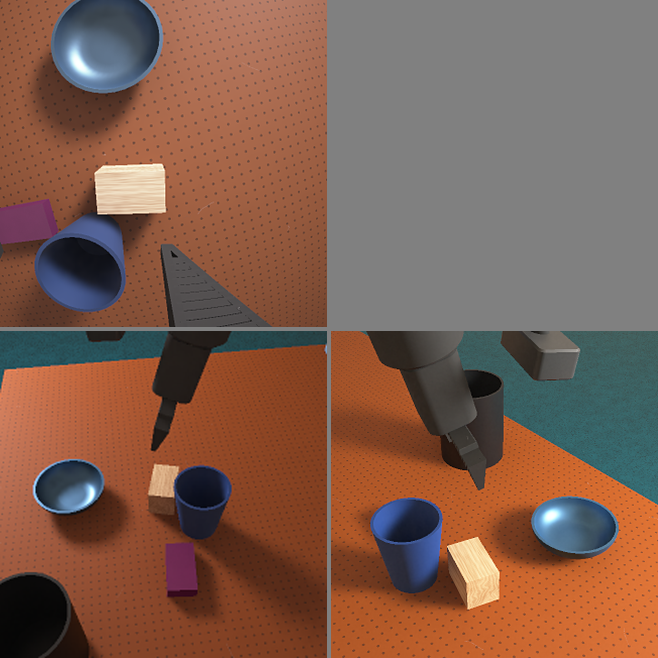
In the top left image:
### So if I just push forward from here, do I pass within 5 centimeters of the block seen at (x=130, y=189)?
yes

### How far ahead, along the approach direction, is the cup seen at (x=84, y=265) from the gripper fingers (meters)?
0.10

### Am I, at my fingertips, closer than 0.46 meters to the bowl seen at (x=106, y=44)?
yes

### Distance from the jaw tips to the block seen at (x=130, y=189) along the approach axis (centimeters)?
10

